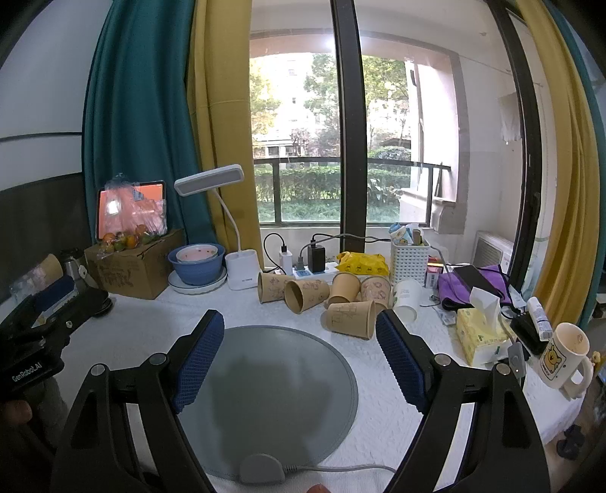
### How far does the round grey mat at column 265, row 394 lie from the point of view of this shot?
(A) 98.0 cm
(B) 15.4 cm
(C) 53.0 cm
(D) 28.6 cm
D

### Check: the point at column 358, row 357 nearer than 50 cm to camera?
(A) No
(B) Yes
B

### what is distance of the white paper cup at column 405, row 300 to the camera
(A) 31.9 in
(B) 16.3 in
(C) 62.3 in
B

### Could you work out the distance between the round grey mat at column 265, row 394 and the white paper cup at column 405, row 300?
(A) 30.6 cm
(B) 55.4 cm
A

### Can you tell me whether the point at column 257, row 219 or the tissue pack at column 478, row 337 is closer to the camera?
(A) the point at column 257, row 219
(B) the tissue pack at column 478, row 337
B

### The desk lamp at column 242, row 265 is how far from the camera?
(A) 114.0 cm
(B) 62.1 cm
B

